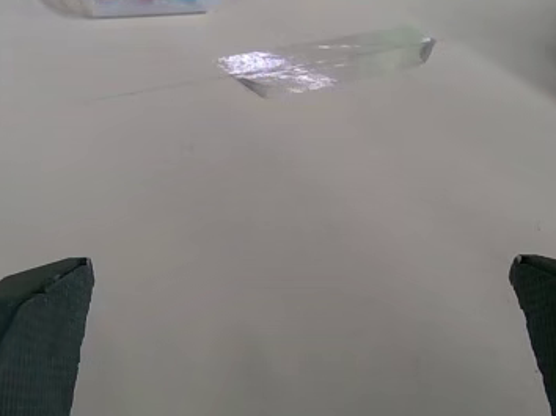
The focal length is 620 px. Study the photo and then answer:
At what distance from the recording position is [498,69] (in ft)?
1.404

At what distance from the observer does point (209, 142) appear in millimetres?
308

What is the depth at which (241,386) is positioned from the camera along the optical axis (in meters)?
0.187

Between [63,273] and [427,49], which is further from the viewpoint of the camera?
[427,49]

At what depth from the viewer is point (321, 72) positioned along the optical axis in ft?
1.274

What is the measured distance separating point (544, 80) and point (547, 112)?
0.157 ft

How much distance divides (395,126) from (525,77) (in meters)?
0.135

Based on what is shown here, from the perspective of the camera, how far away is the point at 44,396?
0.078 m

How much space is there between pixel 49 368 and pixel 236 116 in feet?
0.853

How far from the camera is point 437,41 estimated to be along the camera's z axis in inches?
18.02

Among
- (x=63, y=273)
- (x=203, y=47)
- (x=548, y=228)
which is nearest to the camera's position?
(x=63, y=273)

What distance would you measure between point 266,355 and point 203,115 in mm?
165

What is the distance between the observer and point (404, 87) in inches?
15.24

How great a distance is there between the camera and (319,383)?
0.620 feet

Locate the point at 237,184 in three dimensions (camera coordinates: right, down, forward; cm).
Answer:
(-1.8, -1.0, 28.0)

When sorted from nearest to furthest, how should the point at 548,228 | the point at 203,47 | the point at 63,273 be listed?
the point at 63,273
the point at 548,228
the point at 203,47

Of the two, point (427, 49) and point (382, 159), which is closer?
point (382, 159)

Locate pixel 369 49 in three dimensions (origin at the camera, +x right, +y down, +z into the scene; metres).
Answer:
(0.062, -0.107, 0.428)

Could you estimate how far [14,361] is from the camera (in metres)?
0.068

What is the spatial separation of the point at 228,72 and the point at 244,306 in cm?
19.4

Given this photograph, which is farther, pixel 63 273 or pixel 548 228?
pixel 548 228

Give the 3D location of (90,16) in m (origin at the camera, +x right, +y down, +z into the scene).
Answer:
(-0.126, -0.129, 0.413)

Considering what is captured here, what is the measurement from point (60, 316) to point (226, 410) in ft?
0.340
